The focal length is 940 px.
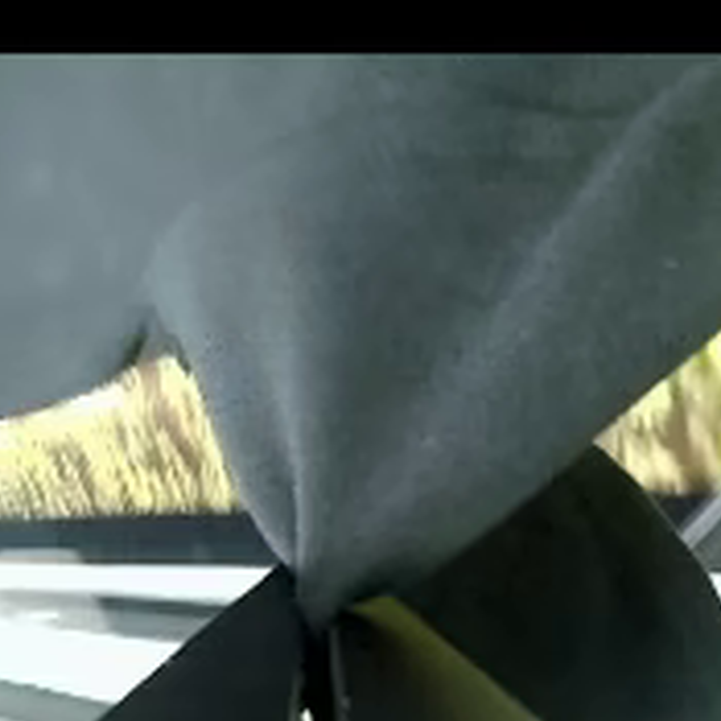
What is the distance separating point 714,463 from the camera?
0.830 ft

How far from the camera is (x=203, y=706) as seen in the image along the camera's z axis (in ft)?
0.33

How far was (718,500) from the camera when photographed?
0.836 ft

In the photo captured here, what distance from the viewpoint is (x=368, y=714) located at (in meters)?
0.10

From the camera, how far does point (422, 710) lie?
10.4 centimetres

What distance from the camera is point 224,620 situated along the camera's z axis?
0.420 ft

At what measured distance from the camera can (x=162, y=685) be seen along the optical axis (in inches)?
4.19

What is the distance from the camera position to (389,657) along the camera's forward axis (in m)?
0.12
